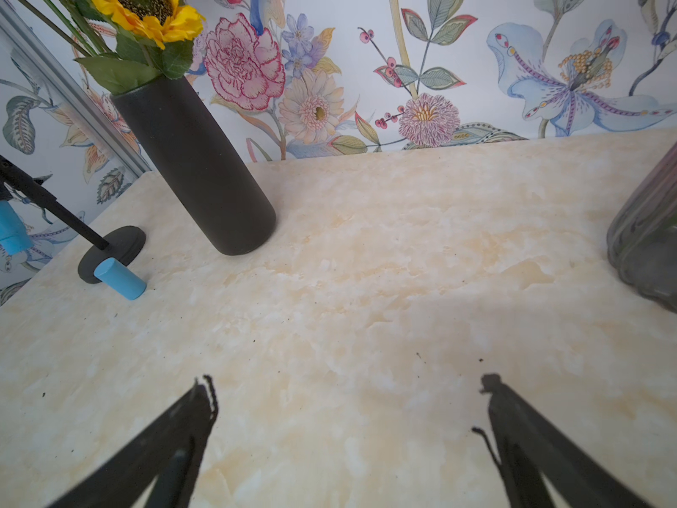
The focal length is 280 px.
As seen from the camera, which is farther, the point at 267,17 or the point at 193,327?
the point at 267,17

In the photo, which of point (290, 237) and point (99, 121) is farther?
point (99, 121)

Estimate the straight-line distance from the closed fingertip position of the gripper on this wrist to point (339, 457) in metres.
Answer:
0.161

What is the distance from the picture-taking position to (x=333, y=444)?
0.231m

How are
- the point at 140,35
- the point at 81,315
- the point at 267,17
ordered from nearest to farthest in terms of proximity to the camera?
the point at 140,35, the point at 267,17, the point at 81,315

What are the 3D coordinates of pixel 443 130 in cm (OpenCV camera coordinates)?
(16.4, -18.0, 42.8)

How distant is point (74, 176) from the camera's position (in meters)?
0.650

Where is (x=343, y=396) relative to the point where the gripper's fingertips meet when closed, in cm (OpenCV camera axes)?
(0.1, 6.7, 15.4)

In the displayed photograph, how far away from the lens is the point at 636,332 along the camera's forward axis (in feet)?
0.685

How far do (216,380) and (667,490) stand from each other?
344 mm

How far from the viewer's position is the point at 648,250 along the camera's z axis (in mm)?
205

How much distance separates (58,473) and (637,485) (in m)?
0.472

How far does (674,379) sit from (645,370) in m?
0.014

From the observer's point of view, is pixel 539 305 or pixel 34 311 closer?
pixel 539 305

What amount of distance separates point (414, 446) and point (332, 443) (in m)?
0.064

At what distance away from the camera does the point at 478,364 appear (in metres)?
0.231

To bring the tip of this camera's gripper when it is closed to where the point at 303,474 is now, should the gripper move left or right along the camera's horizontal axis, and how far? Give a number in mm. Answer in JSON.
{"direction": "left", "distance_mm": 31}

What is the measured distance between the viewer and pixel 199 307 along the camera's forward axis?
0.372 m

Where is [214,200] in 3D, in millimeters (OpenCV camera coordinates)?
(-146, -60, 339)

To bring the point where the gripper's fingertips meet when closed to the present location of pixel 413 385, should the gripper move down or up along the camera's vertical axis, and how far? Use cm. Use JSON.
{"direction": "down", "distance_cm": 5.4}

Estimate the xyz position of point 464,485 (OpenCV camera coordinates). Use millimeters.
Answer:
(84, 144, 191)

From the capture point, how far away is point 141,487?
6.9 cm

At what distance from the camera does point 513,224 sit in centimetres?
30.0

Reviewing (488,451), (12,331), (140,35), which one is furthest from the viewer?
(12,331)

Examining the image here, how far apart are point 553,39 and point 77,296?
2.457 ft

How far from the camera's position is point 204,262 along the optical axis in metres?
0.427

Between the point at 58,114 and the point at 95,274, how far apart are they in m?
0.466
